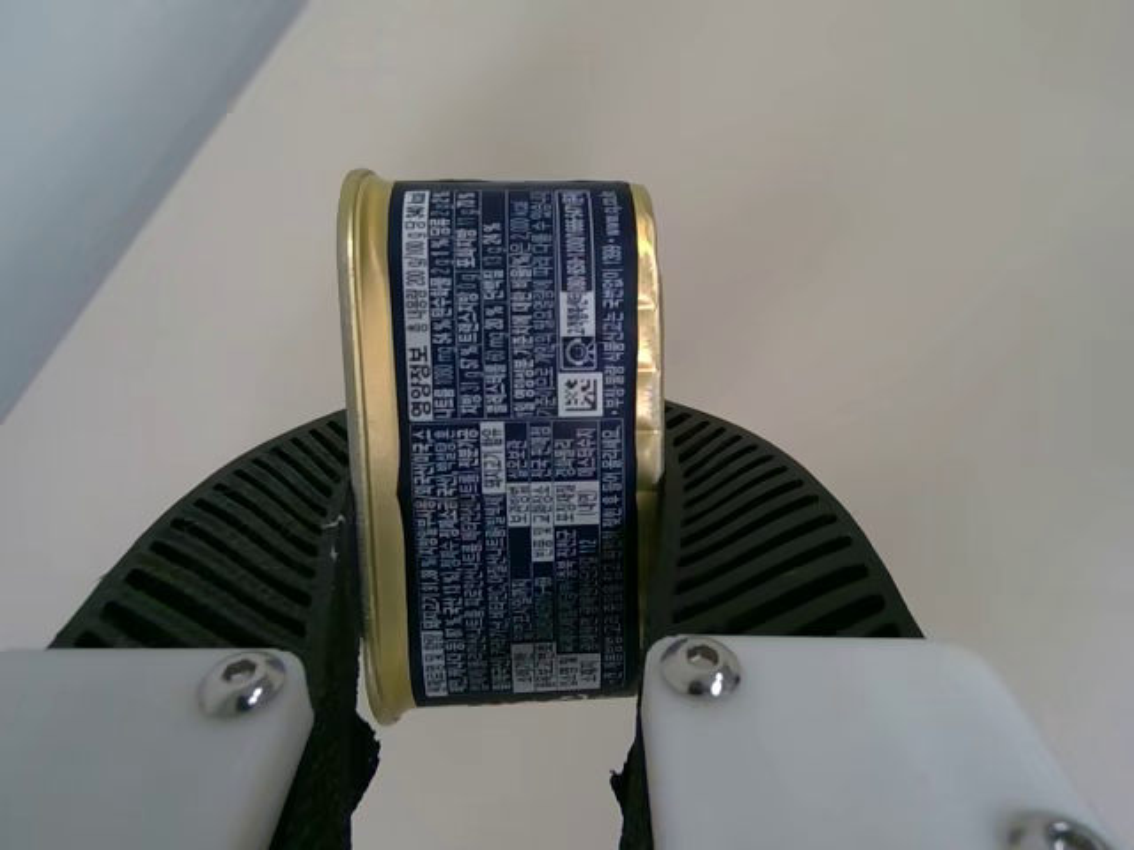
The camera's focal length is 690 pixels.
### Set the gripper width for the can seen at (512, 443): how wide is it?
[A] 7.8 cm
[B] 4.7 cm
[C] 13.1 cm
B

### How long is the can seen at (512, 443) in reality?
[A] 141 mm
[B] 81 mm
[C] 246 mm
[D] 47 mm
B

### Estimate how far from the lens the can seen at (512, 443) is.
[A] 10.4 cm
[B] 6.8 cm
A

